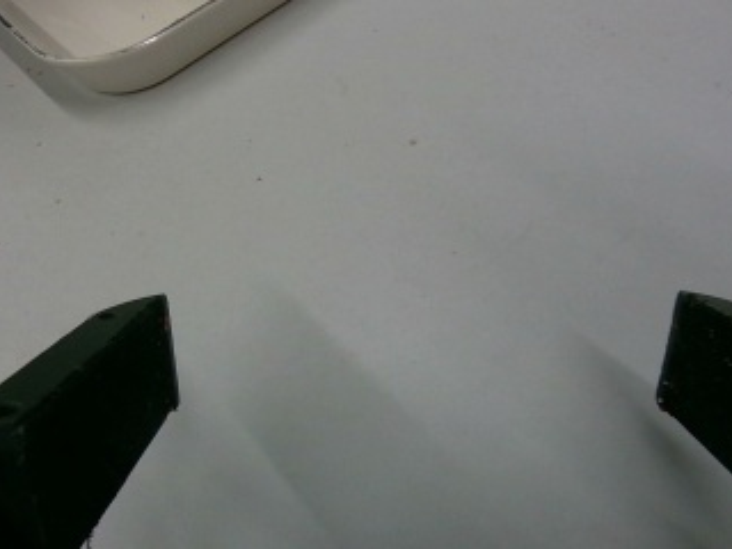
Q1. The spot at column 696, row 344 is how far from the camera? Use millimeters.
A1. I'd say 77 mm.

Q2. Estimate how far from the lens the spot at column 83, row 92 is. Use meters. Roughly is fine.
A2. Maybe 0.18 m.

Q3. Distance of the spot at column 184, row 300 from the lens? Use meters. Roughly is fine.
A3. 0.13 m or so.

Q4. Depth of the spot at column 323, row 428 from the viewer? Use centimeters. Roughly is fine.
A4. Maybe 11 cm.

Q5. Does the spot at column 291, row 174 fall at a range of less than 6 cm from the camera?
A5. No.

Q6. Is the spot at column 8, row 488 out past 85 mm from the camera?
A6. No.

